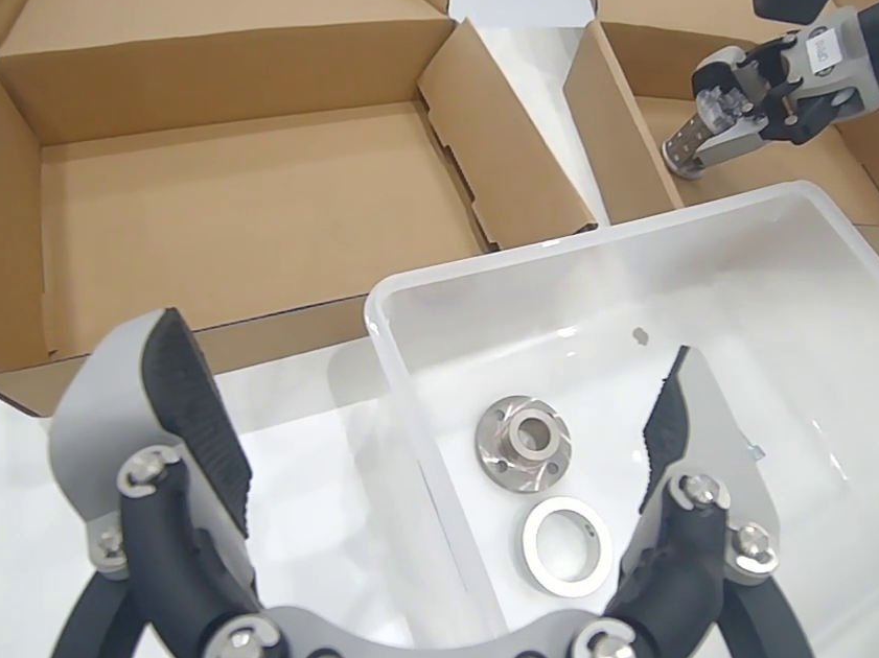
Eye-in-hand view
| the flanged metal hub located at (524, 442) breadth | 5.5 cm. |
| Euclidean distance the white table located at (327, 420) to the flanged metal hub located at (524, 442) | 11.7 cm. |
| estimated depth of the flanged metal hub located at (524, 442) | 29.6 cm. |
